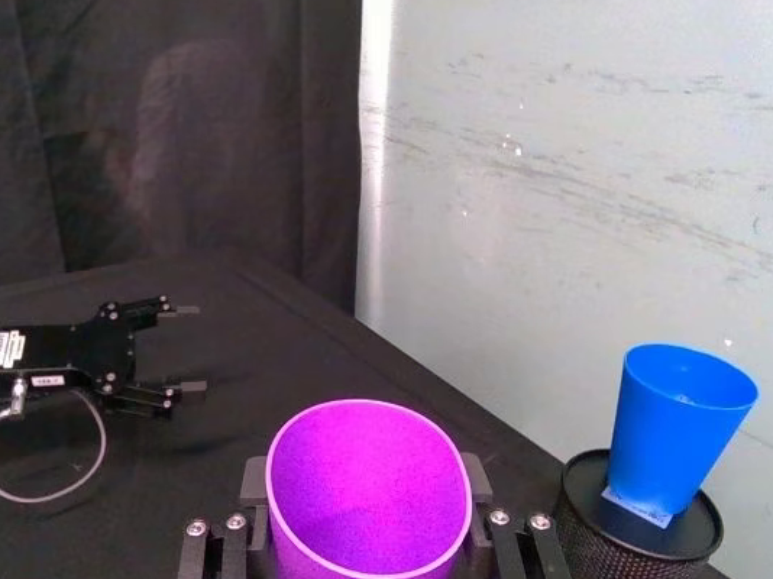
Could you tell me how long the blue cup at (673, 430) is in the real world? -> around 9.5 centimetres
Depth estimate for the blue cup at (673, 430), please. -> around 28.7 centimetres
